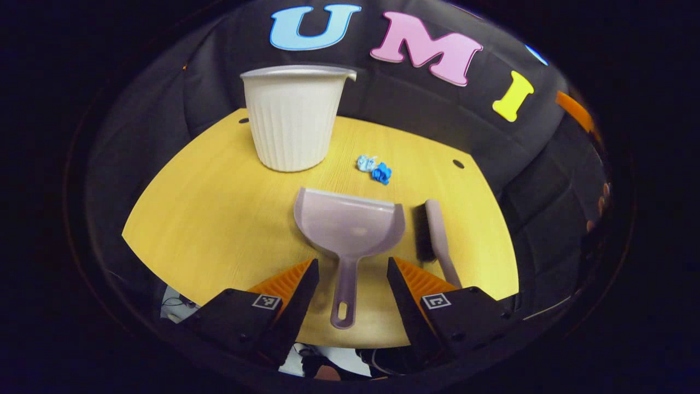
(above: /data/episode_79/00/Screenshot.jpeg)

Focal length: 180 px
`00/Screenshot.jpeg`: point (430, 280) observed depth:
10 centimeters
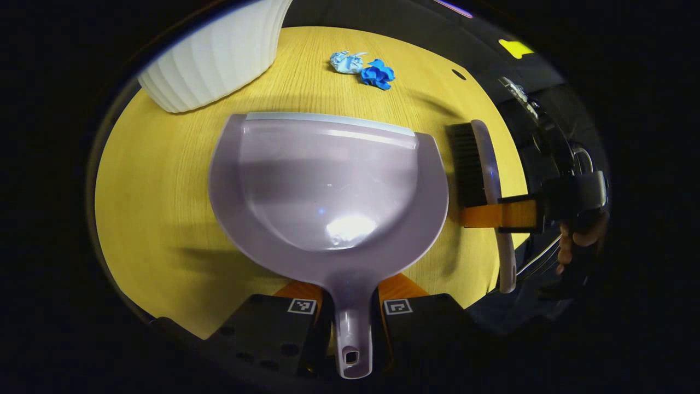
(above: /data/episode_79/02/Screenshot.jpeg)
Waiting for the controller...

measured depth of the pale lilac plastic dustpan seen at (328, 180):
16 centimeters
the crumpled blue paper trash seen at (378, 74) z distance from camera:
18 centimeters
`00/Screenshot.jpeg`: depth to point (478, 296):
6 centimeters
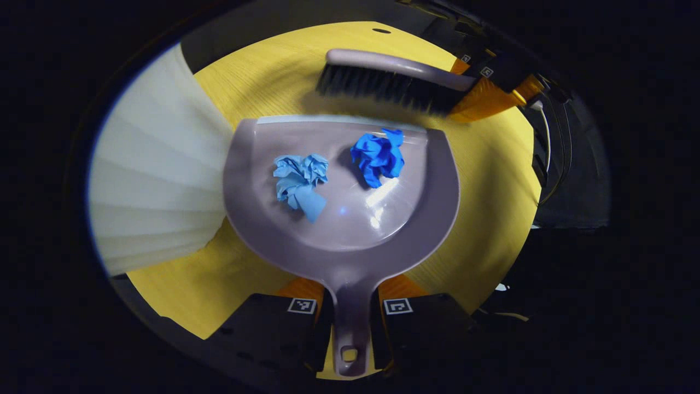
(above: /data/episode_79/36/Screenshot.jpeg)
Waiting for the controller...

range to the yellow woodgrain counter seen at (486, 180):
19 centimeters
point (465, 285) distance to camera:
18 centimeters
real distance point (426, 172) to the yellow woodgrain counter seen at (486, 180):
11 centimeters
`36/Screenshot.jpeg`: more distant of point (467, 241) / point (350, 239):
Point (467, 241)
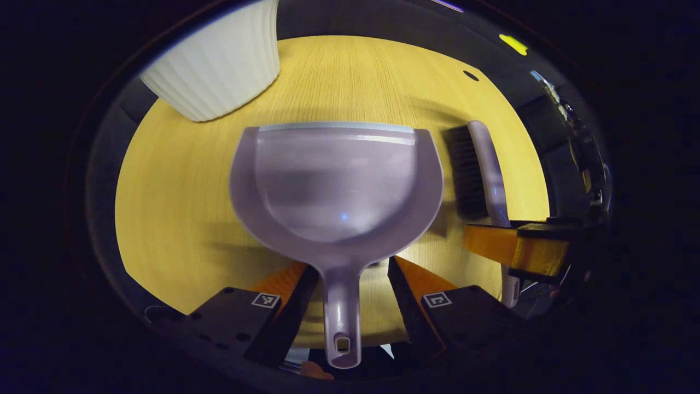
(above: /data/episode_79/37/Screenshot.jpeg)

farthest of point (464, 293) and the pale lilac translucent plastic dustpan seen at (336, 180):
The pale lilac translucent plastic dustpan seen at (336, 180)
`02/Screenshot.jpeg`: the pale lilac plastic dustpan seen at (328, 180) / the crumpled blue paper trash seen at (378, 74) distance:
19 centimeters
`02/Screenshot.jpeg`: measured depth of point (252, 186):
14 centimeters
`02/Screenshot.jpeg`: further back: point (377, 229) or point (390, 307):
Point (377, 229)
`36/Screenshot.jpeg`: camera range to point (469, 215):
18 centimeters
